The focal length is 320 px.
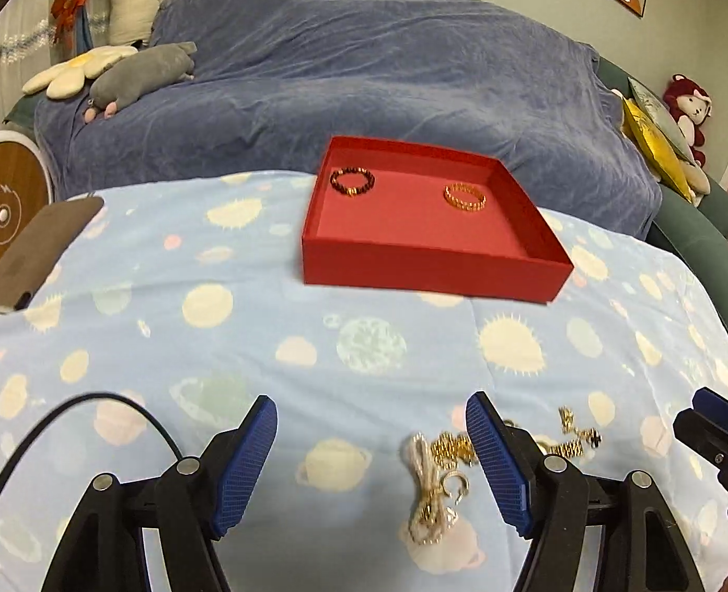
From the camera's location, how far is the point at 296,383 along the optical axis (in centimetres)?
20.7

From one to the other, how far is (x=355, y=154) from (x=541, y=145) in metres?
0.678

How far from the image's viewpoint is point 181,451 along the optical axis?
162 millimetres

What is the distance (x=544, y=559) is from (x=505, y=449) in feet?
0.132

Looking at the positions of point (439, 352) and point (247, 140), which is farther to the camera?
point (247, 140)

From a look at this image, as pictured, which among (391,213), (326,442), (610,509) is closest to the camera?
(610,509)

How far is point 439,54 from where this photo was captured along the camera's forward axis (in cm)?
91.3

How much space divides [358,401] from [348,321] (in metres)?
0.067

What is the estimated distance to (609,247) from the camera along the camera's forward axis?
402mm

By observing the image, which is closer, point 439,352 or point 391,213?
point 439,352

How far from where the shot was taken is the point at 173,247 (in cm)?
28.6

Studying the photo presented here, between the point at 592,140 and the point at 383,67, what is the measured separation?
0.793 meters

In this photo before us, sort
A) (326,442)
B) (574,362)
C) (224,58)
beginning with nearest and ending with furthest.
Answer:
1. (326,442)
2. (574,362)
3. (224,58)

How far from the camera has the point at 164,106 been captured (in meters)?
0.680

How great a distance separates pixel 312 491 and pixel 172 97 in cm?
105.9

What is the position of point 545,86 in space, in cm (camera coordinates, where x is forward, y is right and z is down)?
(96.3, 72.6, -87.5)

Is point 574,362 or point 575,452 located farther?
point 574,362

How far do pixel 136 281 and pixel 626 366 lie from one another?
0.490 metres

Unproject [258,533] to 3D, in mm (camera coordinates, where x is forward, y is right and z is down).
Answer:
(137, -60, 130)

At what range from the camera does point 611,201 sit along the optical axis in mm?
816

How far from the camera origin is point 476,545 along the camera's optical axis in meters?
0.141

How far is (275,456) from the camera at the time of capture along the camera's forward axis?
171 mm

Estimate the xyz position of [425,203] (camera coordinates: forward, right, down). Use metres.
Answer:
(0.385, 0.075, -0.115)
